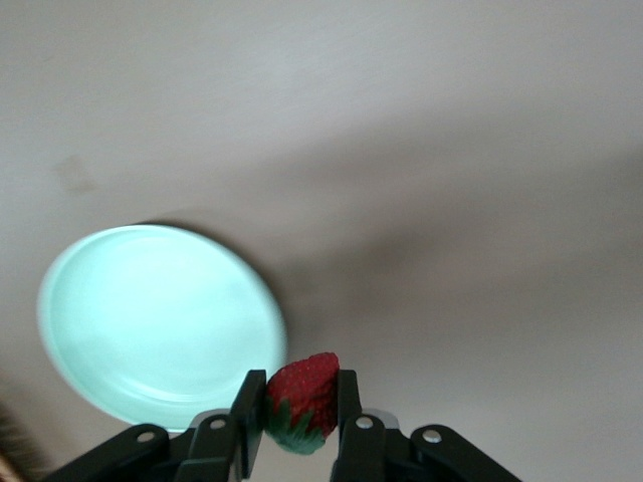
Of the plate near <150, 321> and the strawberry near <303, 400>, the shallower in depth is the strawberry.
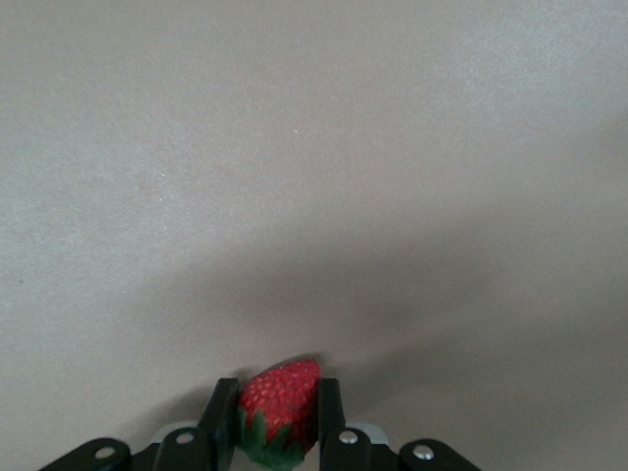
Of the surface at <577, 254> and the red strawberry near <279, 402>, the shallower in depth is the red strawberry near <279, 402>.
